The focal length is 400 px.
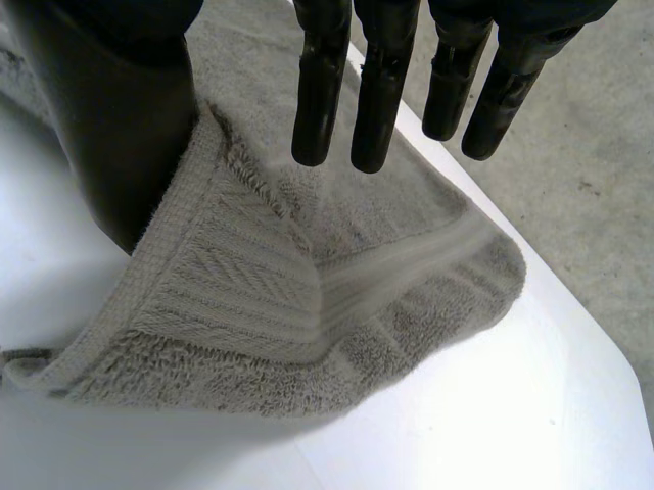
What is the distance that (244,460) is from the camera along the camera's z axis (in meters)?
0.139

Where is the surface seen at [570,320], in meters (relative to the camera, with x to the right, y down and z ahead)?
(0.302, 0.096, 0.487)

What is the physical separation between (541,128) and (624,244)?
0.192m

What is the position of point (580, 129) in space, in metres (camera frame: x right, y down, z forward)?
(0.344, -0.151, 0.533)

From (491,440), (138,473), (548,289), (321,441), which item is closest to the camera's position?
(138,473)

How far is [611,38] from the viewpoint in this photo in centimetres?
49.6

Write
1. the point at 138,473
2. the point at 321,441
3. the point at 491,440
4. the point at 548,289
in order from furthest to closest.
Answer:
the point at 548,289, the point at 491,440, the point at 321,441, the point at 138,473

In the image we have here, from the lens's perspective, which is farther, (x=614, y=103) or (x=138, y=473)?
(x=614, y=103)

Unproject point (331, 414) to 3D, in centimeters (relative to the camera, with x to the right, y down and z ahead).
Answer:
(0.3, 7.4, 17.1)

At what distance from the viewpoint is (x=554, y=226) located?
1.885 ft

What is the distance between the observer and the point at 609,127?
20.32 inches

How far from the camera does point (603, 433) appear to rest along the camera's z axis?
348 millimetres

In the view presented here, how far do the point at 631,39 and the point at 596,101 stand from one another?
0.075 meters

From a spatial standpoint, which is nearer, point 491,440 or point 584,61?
point 491,440

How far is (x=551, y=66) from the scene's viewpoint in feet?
1.754

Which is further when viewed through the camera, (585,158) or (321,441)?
(585,158)

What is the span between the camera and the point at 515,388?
28.7 cm

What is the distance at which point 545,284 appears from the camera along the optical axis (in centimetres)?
51.4

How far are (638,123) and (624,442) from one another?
378mm

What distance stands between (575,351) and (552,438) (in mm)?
179

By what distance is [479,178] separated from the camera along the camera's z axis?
615 millimetres

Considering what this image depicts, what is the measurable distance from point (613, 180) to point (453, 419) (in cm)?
47.2

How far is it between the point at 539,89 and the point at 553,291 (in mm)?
276
